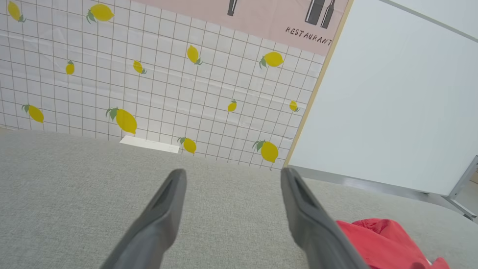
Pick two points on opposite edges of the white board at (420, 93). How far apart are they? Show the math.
Physical size ≈ 74.0 cm
Edge pixels: (384, 183), (446, 29)
Size in the image = √((446 - 384)² + (183 - 29)²) = 166 px
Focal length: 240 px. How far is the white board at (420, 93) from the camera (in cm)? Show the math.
Depth = focal length · physical size / size in the image = 240 · 74.0 / 166 = 107.0 cm
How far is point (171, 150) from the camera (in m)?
0.937
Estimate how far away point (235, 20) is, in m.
0.782
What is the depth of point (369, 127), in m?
1.110
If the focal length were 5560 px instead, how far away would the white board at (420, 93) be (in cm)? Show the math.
Depth = focal length · physical size / size in the image = 5560 · 74.0 / 166 = 2478.6 cm
